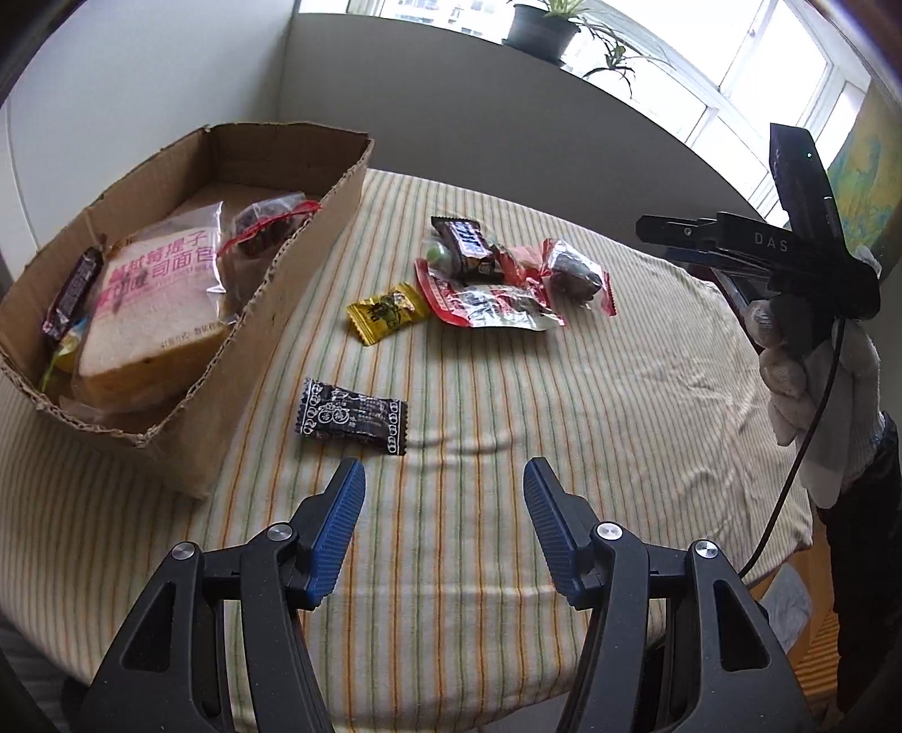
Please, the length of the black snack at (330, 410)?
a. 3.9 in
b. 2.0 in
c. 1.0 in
b.
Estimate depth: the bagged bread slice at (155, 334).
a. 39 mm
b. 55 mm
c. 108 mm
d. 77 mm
c.
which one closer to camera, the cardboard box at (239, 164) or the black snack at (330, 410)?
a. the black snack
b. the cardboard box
a.
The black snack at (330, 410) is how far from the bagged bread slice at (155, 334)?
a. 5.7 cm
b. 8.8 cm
b.
